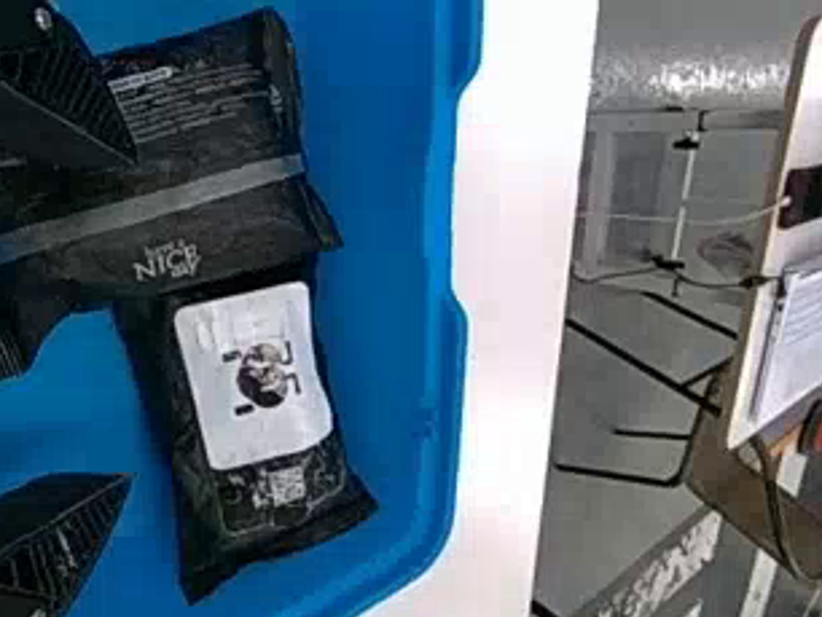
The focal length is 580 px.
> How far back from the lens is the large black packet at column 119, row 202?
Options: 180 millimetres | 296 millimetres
180 millimetres
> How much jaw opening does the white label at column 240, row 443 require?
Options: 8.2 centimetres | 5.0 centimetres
5.0 centimetres
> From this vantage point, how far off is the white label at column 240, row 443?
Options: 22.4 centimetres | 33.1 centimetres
22.4 centimetres
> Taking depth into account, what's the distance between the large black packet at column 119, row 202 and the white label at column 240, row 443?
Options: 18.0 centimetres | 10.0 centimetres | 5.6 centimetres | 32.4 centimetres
10.0 centimetres
